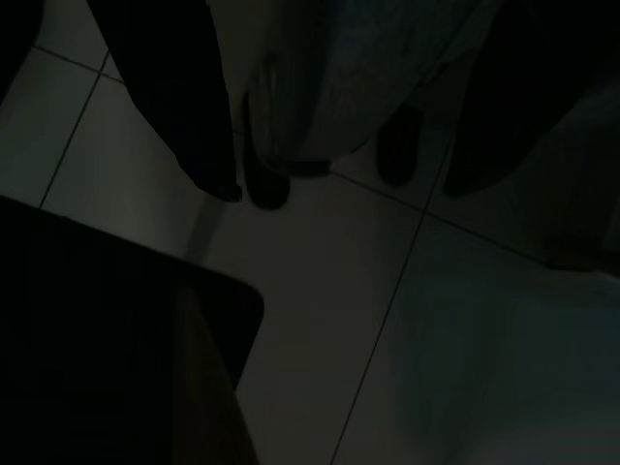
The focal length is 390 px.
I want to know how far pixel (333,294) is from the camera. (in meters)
0.654 meters
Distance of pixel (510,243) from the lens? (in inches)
27.4 inches
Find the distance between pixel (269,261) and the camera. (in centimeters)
63.4 centimeters
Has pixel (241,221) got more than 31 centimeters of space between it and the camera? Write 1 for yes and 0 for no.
1
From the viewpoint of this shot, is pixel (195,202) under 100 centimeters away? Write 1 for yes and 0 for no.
1
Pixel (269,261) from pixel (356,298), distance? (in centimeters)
16.2 centimeters
